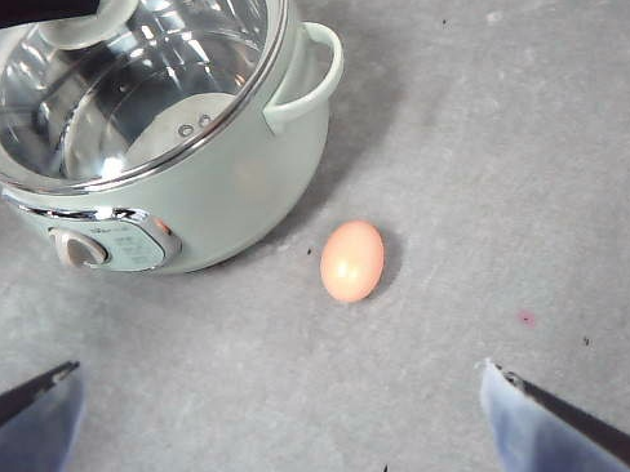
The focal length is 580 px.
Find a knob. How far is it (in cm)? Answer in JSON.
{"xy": [78, 250], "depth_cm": 39.0}
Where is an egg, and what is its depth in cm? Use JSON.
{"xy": [354, 250], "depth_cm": 38.8}
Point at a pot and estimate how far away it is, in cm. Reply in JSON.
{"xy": [150, 130], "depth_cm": 51.4}
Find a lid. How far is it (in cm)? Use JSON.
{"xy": [78, 105], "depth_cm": 48.5}
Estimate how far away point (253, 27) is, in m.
0.418
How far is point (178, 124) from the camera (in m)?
0.506
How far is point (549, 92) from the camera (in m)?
0.440
